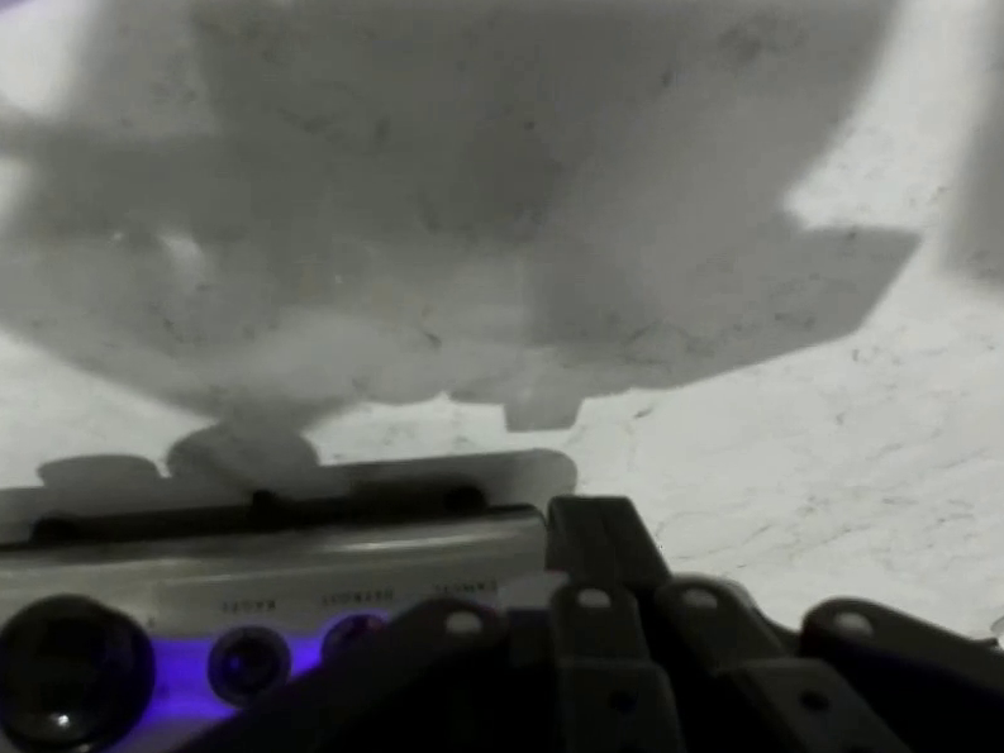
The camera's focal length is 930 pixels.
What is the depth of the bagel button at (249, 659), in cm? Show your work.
Actual size ≈ 1.7 cm
Edge pixels: (210, 685), (284, 638)
Apparent size = √((284 − 210)² + (685 − 638)²) = 88 px
Depth = focal length × actual size / apparent size = 930 × 1.7 / 88 = 18.0 cm
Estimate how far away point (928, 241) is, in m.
0.174
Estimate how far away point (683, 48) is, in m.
0.132
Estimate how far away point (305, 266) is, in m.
0.162
